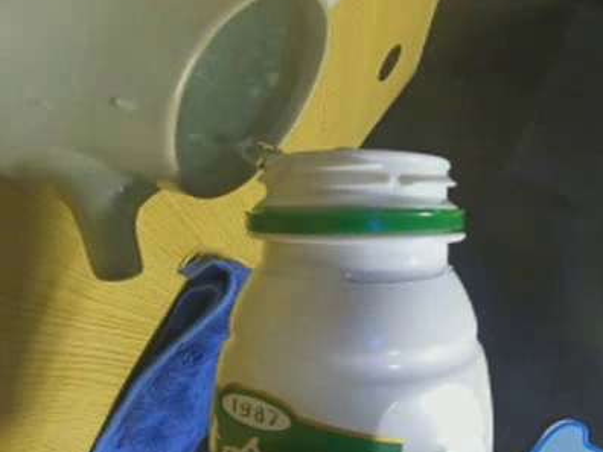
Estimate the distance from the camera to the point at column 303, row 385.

The camera is 7.4 centimeters from the point at column 303, row 385.

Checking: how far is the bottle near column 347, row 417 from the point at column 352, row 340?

Roughly 1.5 centimeters in a straight line.

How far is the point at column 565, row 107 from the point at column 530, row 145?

That's roughly 9.5 centimeters.

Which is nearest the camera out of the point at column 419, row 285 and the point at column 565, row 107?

The point at column 419, row 285 is nearer the lens.

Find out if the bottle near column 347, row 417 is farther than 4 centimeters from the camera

yep

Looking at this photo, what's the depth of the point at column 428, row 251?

Looks like 8.2 centimeters.

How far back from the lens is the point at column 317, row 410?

About 7.2 centimeters from the camera.

